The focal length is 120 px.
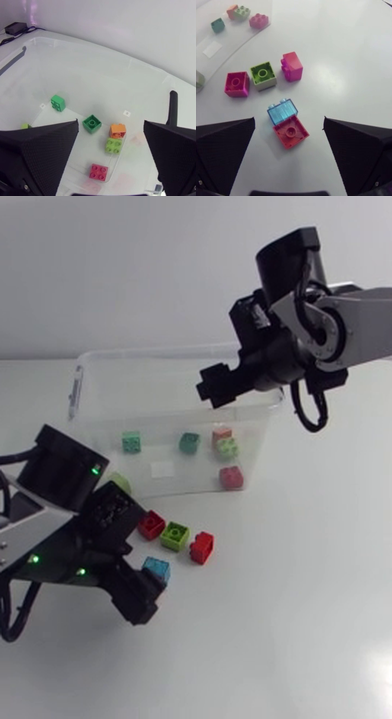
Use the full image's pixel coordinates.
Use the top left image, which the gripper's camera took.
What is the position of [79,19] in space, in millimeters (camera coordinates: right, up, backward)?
(-99, 375, -507)

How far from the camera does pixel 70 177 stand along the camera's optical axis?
0.219 m

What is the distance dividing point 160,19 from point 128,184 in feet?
1.636

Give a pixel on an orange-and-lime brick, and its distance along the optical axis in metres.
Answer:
(117, 135), 0.260 metres

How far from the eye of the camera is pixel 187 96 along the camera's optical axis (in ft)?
1.195

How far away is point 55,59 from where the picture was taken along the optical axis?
22.8cm

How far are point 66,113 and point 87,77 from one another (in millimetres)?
138

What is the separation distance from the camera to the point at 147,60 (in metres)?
0.474

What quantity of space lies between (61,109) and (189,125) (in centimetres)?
37.2

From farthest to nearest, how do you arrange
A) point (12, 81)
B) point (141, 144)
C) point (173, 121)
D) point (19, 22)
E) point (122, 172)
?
point (19, 22)
point (141, 144)
point (122, 172)
point (12, 81)
point (173, 121)

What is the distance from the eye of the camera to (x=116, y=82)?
7.96 inches

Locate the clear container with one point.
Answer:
(3, 68)

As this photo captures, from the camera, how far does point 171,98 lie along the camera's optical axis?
0.405 ft

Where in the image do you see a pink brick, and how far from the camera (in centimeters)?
(98, 171), 21.0 centimeters

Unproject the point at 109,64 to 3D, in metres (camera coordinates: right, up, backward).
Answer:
(0.017, 0.053, -0.186)

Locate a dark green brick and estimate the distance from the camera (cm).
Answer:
(91,123), 28.4 cm

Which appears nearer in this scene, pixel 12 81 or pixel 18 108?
pixel 12 81

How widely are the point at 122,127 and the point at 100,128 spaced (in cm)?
5.9

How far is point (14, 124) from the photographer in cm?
24.2

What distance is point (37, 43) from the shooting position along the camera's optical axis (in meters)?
0.218

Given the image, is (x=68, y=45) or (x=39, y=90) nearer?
(x=68, y=45)
